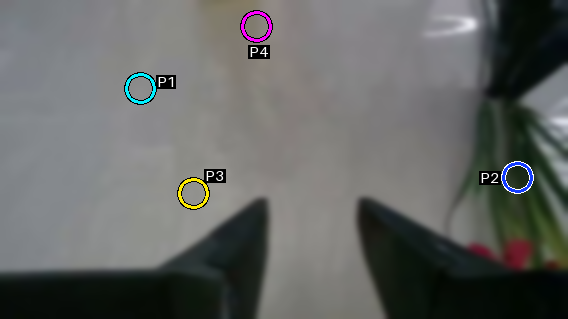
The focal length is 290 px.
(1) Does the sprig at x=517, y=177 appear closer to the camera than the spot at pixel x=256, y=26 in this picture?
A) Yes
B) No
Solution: A)
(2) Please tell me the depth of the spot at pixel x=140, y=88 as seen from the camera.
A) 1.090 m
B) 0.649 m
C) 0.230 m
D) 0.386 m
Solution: C)
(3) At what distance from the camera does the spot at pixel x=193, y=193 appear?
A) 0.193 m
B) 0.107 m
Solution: A)
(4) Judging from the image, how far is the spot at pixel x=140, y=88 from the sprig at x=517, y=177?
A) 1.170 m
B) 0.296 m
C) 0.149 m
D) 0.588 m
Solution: B)
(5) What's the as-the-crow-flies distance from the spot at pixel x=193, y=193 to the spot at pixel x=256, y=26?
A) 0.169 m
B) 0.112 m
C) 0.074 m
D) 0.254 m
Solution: A)
